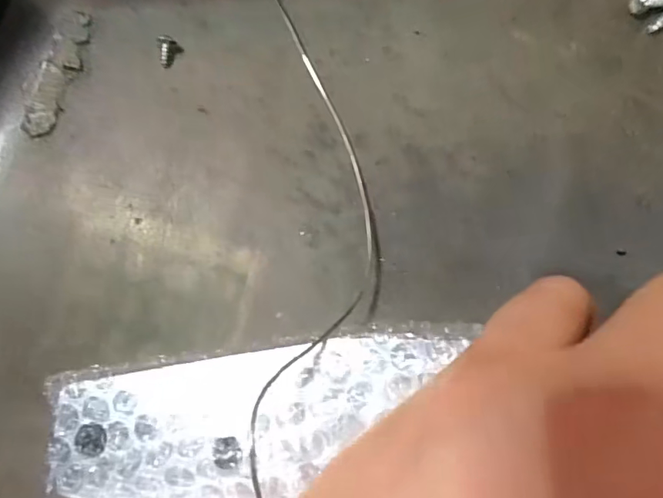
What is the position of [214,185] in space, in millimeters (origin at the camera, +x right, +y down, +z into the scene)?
(-36, -20, 161)

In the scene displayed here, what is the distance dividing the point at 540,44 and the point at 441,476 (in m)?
0.135

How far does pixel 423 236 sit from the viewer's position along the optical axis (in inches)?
6.20

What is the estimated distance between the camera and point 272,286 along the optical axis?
156 millimetres

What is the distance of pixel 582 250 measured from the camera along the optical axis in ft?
0.505

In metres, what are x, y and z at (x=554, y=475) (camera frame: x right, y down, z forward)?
(0.038, 0.039, 0.089)

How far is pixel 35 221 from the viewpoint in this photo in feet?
0.523

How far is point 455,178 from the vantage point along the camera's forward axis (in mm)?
160

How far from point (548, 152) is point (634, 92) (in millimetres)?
34

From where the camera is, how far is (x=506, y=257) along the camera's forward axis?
0.509 ft

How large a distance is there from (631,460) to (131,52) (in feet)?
0.575

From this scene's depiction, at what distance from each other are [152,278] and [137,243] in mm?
12

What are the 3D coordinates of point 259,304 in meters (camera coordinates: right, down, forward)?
(-0.022, 0.017, 0.156)

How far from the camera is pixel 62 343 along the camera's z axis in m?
0.158

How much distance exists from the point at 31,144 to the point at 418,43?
128 millimetres

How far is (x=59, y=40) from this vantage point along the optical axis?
17.1 cm

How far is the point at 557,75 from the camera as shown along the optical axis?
0.162 m

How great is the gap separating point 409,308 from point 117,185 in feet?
0.324
